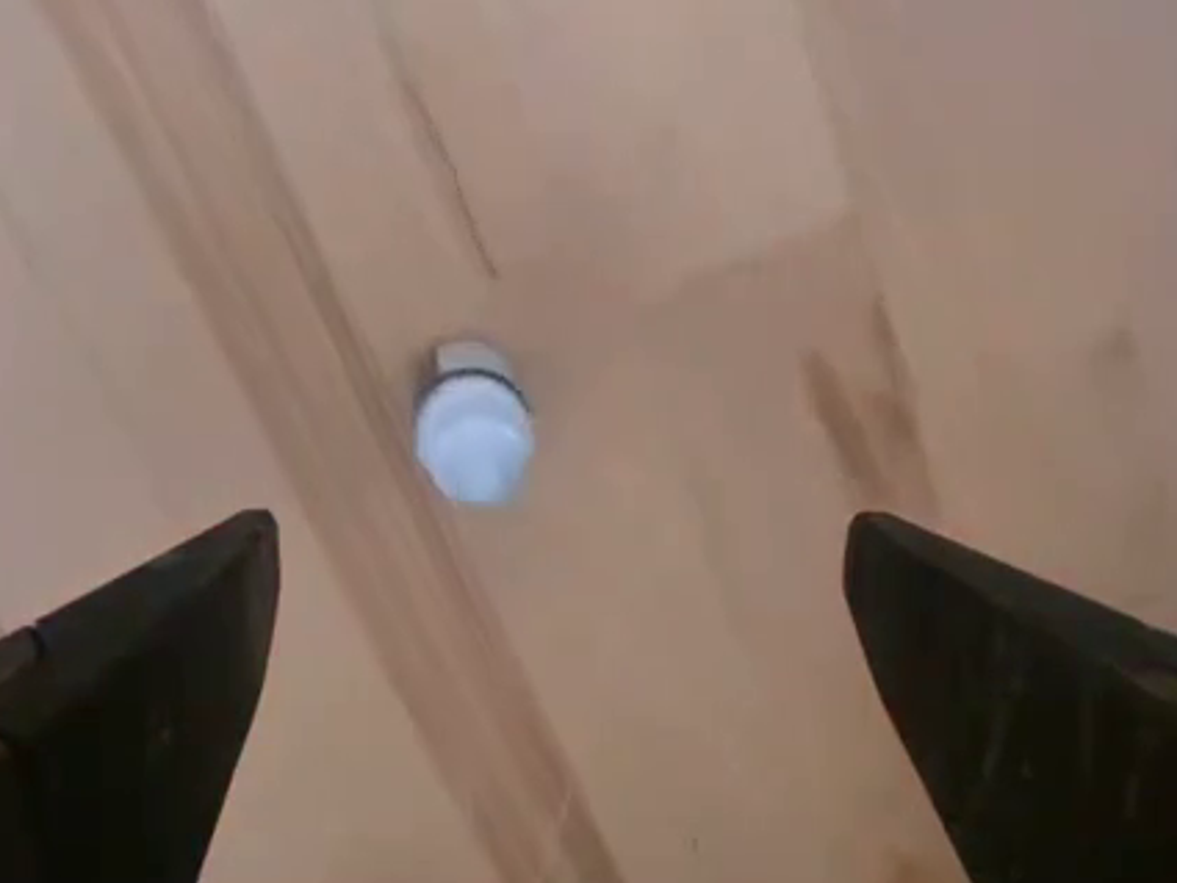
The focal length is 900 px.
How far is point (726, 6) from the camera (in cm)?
15.5
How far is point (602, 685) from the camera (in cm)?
19.1
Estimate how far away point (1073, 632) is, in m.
0.071
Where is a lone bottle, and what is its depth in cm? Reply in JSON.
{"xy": [474, 424], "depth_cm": 14.9}
